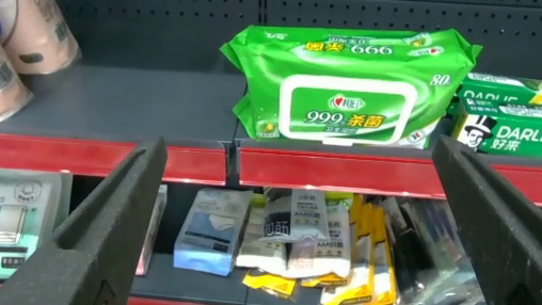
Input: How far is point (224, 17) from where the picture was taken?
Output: 58.6 cm
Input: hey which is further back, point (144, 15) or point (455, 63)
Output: point (144, 15)
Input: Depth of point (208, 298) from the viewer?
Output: 67.6 cm
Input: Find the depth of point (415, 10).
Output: 55.4 cm
